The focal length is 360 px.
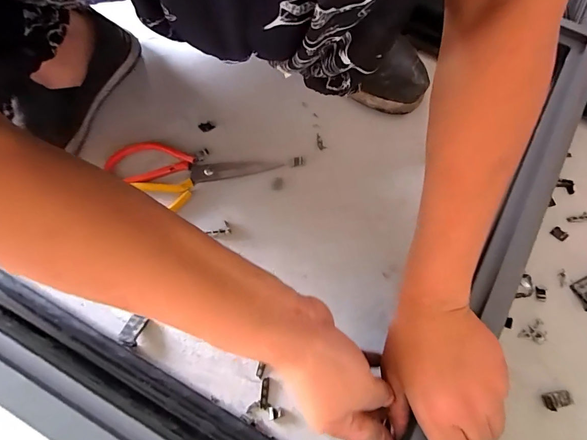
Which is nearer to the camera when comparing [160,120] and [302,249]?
[302,249]

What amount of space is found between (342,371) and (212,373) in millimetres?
187

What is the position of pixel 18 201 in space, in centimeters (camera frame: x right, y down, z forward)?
(-14.5, -1.0, 20.9)

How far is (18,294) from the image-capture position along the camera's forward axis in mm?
398

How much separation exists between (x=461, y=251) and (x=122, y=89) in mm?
457

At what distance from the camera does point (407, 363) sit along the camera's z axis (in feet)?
0.848

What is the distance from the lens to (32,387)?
0.989ft

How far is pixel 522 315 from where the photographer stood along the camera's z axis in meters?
0.355

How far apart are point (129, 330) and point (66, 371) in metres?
0.063

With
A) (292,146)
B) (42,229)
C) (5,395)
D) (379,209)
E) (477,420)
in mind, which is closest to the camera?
(42,229)

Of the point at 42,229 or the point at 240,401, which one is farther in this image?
the point at 240,401

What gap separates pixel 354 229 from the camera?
1.307 ft

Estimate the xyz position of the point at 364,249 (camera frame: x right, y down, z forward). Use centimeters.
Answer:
(8.2, 3.3, 39.1)

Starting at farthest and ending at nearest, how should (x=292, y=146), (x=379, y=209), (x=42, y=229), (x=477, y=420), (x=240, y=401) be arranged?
1. (x=292, y=146)
2. (x=379, y=209)
3. (x=240, y=401)
4. (x=477, y=420)
5. (x=42, y=229)

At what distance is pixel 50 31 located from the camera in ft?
1.205

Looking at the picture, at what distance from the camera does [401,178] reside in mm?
411

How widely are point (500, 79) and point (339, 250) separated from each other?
238 millimetres

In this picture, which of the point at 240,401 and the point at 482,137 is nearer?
the point at 482,137

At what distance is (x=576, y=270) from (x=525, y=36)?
0.298 metres

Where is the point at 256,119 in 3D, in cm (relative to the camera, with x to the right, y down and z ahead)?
(-4.4, -12.7, 46.1)

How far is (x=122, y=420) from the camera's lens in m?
0.297

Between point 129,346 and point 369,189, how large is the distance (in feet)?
0.987

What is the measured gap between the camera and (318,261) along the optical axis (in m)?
0.398
